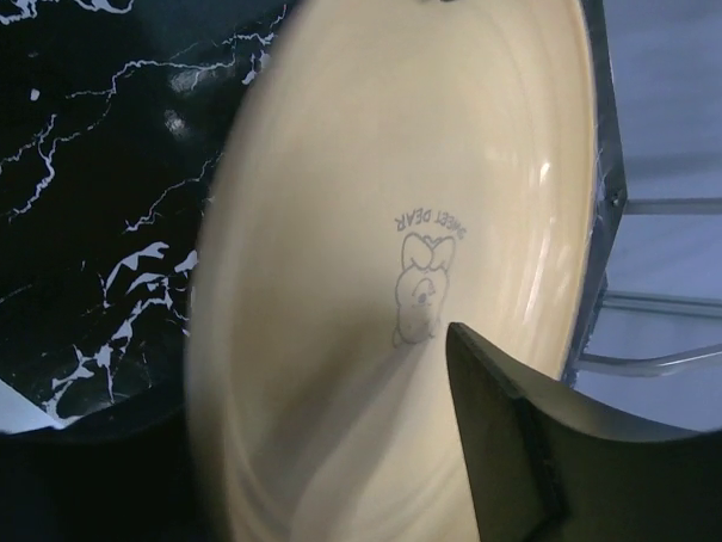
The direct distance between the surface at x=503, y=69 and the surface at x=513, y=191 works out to 4.5cm.
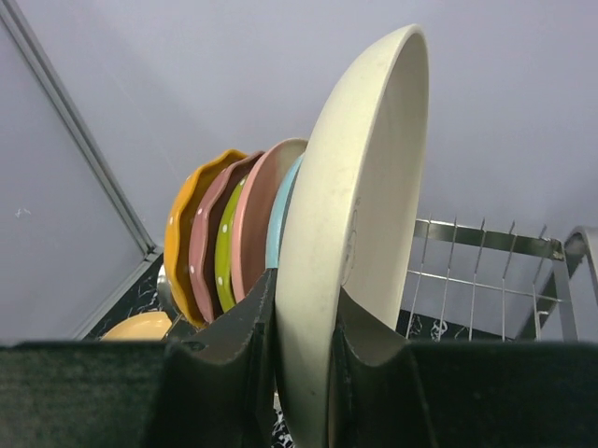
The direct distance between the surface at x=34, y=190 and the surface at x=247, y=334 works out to 85.9cm.
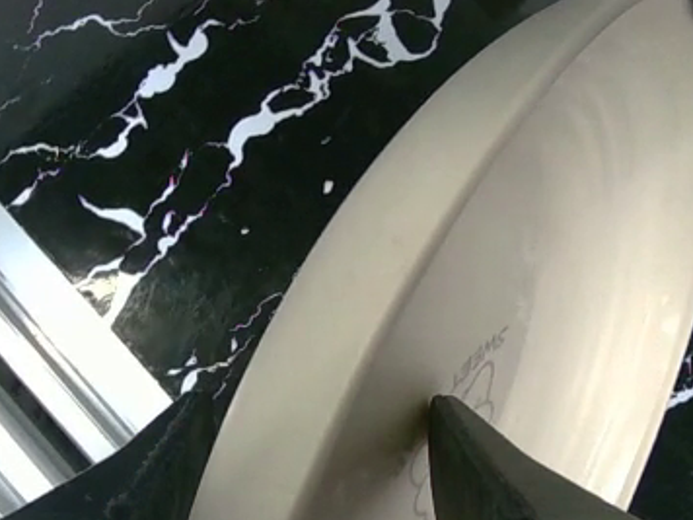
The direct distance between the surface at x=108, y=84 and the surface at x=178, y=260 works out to 6.2cm.
